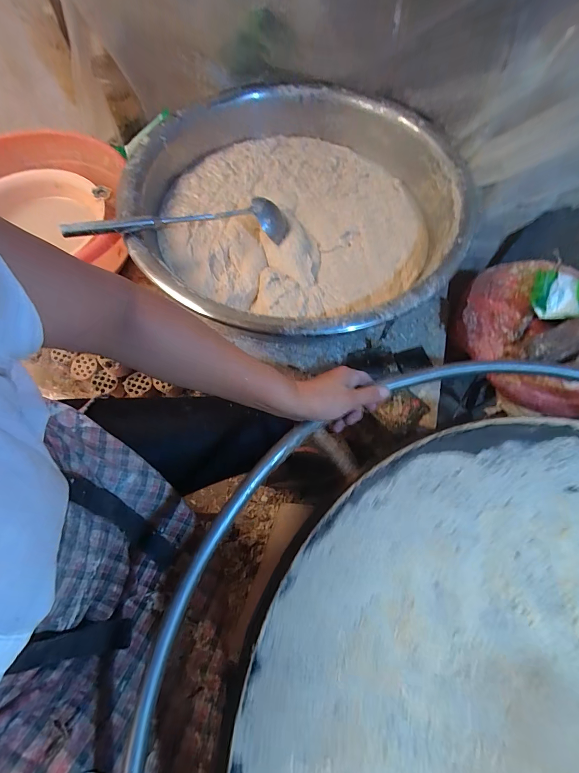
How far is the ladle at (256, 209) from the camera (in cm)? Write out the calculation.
Edge pixels: (62, 225), (288, 232)
Physical size ≈ 37.8 cm
Size in pixels = √((288 − 62)² + (232 − 225)²) = 226 px
Focal length ≈ 340 px
Depth = focal length × physical size / size in pixels = 340 × 37.8 / 226 = 56.9 cm
